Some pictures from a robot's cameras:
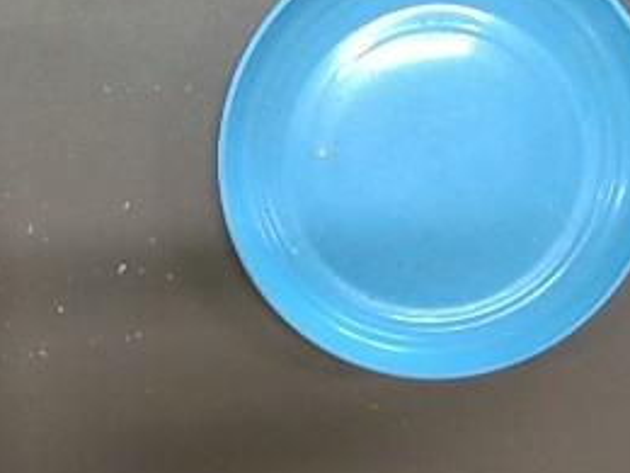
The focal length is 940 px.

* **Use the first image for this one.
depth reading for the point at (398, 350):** 44 cm
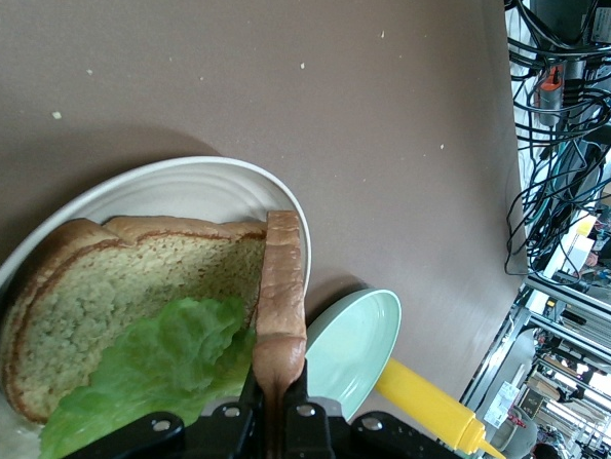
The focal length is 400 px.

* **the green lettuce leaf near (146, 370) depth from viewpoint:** 18 cm
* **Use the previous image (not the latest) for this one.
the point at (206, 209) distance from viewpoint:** 45 cm
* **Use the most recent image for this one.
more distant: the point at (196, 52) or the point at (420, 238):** the point at (420, 238)
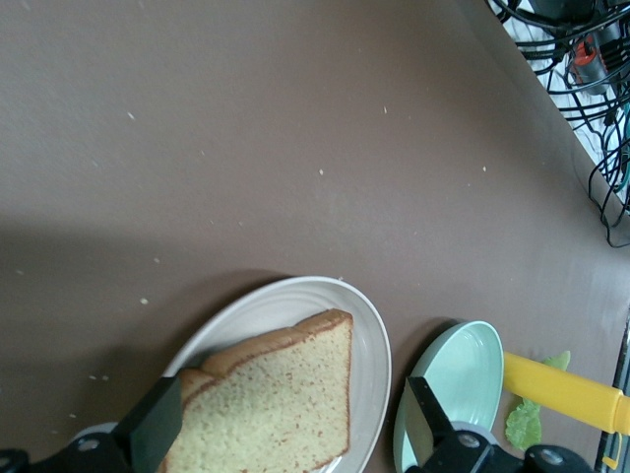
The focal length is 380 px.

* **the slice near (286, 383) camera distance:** 24 cm
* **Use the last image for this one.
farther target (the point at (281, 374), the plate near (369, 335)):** the plate near (369, 335)
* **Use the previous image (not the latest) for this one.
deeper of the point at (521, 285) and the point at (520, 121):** the point at (521, 285)
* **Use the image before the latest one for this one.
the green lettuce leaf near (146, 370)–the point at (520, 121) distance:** 62 cm
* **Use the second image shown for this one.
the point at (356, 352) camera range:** 47 cm
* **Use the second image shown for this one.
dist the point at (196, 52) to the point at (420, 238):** 37 cm
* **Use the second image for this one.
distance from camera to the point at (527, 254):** 109 cm
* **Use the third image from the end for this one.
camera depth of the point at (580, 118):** 44 cm
